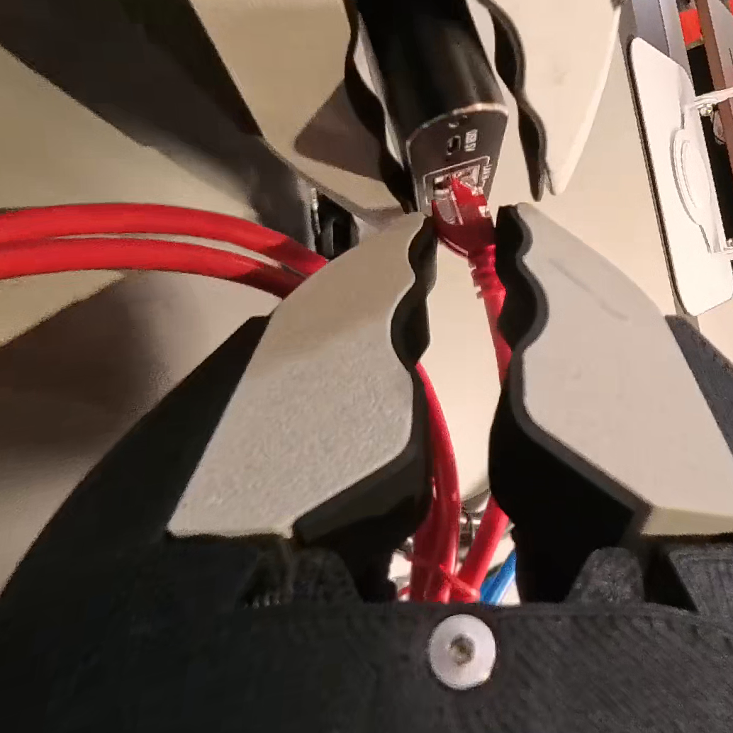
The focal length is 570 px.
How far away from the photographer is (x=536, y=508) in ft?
0.241

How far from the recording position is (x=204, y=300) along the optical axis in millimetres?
158

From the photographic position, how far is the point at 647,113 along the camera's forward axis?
0.382 meters

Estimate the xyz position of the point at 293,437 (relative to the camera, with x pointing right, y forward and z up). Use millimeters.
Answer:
(-9, 80, -8)

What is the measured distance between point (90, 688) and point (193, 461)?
0.024 meters

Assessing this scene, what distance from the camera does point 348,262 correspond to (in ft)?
0.356

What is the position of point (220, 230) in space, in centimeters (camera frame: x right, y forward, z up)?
(-3.1, 12.8, 3.1)

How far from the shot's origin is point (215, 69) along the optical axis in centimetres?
11.0

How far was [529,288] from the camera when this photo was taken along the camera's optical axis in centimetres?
9.7

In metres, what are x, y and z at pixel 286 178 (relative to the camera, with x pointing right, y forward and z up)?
(-0.024, 0.174, 0.059)

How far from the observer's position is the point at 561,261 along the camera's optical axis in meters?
0.101

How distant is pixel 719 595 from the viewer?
0.188 ft

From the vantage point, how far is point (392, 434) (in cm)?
7.8
